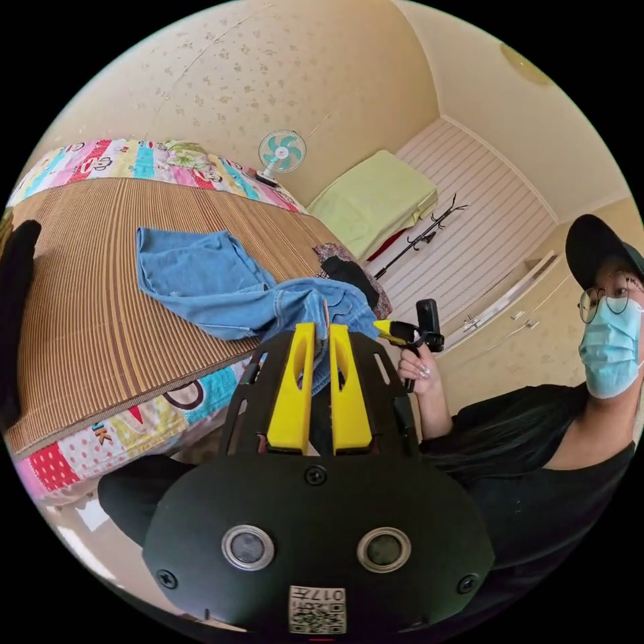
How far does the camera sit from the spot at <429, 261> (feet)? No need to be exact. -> 7 feet.
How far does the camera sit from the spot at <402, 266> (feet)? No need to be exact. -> 7 feet.
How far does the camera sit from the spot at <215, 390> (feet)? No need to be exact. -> 1 foot.
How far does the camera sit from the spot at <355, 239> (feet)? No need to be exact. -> 7 feet.
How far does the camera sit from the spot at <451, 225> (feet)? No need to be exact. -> 6 feet.
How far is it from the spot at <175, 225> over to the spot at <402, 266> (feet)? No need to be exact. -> 8 feet.
